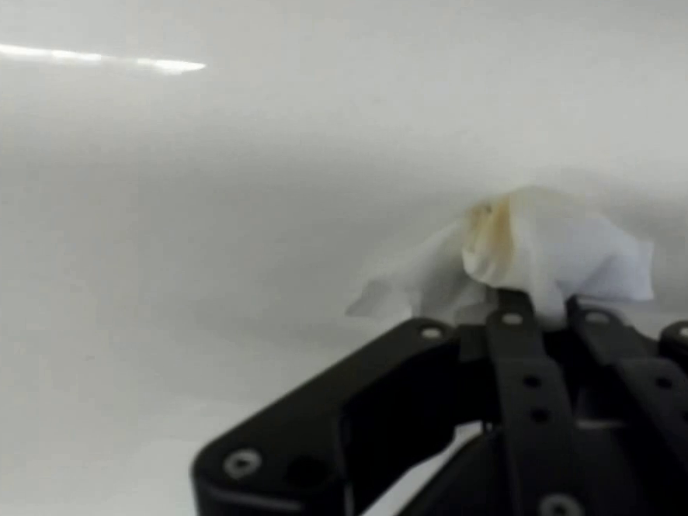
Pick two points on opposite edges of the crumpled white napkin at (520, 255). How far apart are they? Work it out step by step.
Real size ~ 7.0 cm
Edges: (403, 251), (652, 261)
Size in pixels = sqrt((652 - 403)**2 + (261 - 251)**2) = 249 px
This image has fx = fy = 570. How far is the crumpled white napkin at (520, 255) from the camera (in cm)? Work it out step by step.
Depth = focal length * real size / size in pixels = 570 * 7.0 / 249 = 16.0 cm
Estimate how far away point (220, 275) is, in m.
0.18
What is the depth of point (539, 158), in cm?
15.8
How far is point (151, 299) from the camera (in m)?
0.18
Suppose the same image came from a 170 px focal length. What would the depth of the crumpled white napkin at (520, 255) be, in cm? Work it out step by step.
Depth = focal length * real size / size in pixels = 170 * 7.0 / 249 = 4.8 cm
